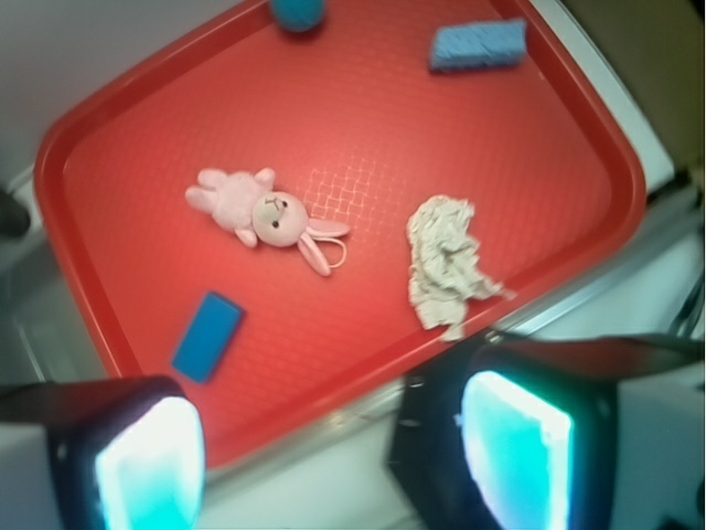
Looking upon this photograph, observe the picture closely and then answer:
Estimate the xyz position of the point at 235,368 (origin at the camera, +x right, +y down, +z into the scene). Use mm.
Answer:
(-71, 70, 258)

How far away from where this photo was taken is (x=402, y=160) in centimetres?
25.8

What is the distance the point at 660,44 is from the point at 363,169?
8.71 inches

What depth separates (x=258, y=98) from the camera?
271 mm

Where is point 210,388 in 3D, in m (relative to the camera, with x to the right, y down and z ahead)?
(-0.090, 0.085, 0.259)

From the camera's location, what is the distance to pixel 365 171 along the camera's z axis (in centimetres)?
26.0

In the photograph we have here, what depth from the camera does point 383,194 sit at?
0.257 metres

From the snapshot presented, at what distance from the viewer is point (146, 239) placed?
0.888 feet

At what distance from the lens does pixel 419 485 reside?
0.741 feet

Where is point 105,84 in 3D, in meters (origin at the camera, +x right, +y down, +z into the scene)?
(-0.189, -0.153, 0.282)

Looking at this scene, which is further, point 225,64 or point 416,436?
point 225,64

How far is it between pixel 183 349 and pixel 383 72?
0.810ft

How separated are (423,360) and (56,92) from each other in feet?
1.136

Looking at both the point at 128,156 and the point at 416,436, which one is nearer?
the point at 416,436

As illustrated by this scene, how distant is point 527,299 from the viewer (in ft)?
0.755

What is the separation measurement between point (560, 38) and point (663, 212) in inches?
5.97

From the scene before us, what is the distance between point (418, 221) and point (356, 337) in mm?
89

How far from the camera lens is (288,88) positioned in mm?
269

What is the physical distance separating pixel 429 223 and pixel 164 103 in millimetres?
224

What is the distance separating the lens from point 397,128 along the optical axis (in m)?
0.260
